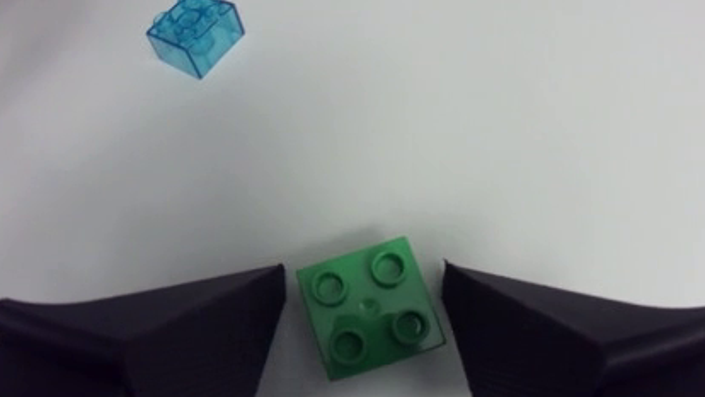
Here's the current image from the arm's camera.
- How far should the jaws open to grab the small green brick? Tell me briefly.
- I'd say 3.7 centimeters.
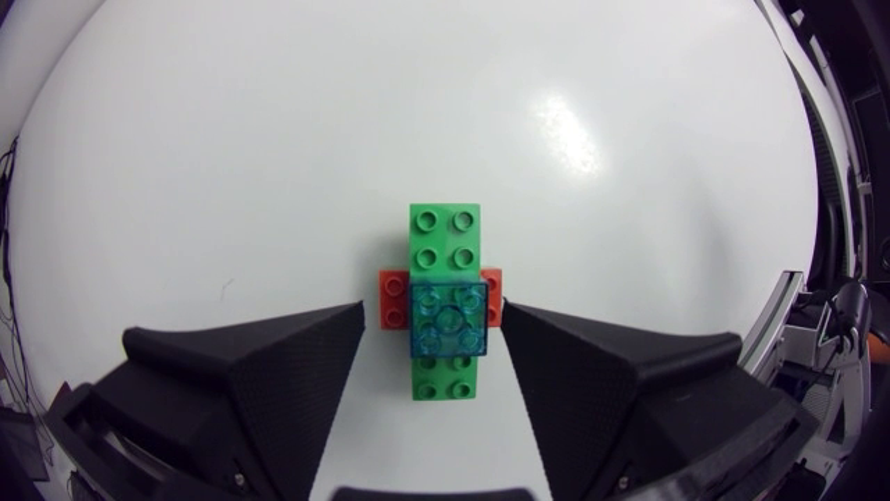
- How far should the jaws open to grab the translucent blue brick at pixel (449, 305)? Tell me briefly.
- I'd say 2.8 centimeters.
